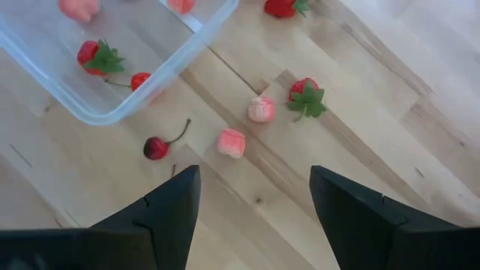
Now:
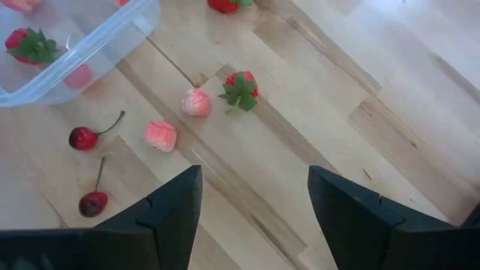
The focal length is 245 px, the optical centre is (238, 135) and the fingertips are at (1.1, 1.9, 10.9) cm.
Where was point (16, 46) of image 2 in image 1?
[89, 59]
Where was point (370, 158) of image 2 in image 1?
[422, 158]
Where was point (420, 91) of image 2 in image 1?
[468, 92]
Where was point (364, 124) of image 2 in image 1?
[416, 126]
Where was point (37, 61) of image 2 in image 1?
[106, 73]
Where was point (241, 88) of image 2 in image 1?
[309, 96]
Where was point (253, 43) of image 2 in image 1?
[309, 49]
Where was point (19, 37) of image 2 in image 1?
[91, 51]
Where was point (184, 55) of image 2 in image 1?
[243, 61]
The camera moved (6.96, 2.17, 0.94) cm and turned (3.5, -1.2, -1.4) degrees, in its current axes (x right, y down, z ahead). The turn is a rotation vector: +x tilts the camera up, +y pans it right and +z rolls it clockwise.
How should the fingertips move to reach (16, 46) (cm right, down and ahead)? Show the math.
Match in image 1: (89, 59)
Lens distortion: small
Corrected for the turn = (89, 59) rotated by (-3.5, 1.2, 1.4) degrees = (100, 73)
Parallax in x = 100 - 16 = 84 px
Pixels from centre = 100 - 238 = -138 px
Depth = (focal length · move right - pixels from centre · move ahead) / parallax = (245 · 6.96 - (-138) · 0.94) / 84 = (1705.2 - (-129.72)) / 84 = 1834.92 / 84 = 21.8 cm
Right of the camera ≈ -20.0 cm
Down from the camera ≈ -8.1 cm
From the fingertips = (right, down, depth) - fingertips = (-20.0, -8.1, 21.8) - (1.1, 1.9, 10.9) = (-21.1, -10.0, 10.9) cm
Would closing now pinch that exact spot? no
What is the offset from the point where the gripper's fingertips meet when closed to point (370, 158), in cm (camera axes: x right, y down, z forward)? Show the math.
Match in image 1: (422, 158)
Lens distortion: small
Corrected for the turn = (422, 158) rotated by (-3.5, 1.2, 1.4) degrees = (431, 178)
Parallax in x = 431 - 370 = 61 px
Pixels from centre = 431 - 238 = 193 px
Depth = (focal length · move right - pixels from centre · move ahead) / parallax = (245 · 6.96 - 193 · 0.94) / 61 = (1705.2 - 181.42) / 61 = 1523.78 / 61 = 25.0 cm
Right of the camera = (x - centre x) · depth / focal length = (370 - 238) · 25.0 / 245 = 13.5 cm
Down from the camera = (y - centre y) · depth / focal length = (158 - 135) · 25.0 / 245 = 2.3 cm
From the fingertips = (right, down, depth) - fingertips = (13.5, 2.3, 25.0) - (1.1, 1.9, 10.9) = (12.4, 0.4, 14.1) cm
Would closing now pinch that exact spot? no
